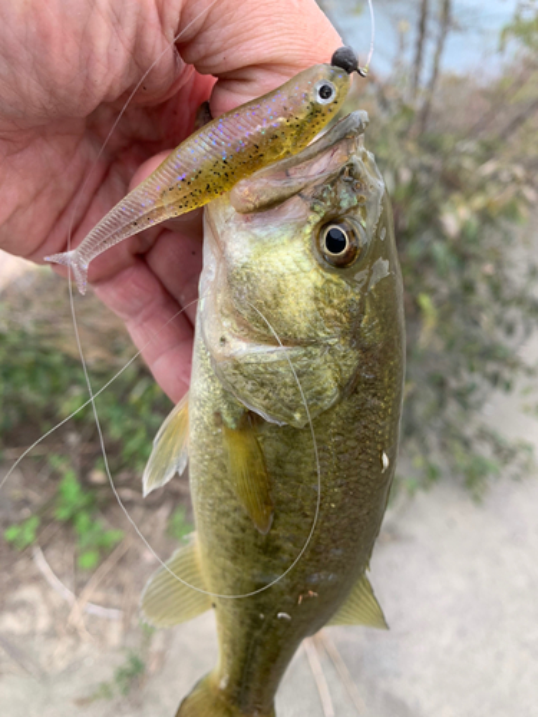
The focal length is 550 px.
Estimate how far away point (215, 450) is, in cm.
14.0
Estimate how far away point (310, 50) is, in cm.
13.6
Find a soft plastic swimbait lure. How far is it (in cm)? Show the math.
Position in the image: (221, 157)
Edges: (58, 263), (356, 65)
Size in the image = sqrt((356 - 58)**2 + (263 - 65)**2) = 358 px
True size ~ 7.6 cm
Distance from the camera = focal length * true size / size in the image = 550 * 7.6 / 358 = 11.7 cm
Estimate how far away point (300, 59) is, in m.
0.136
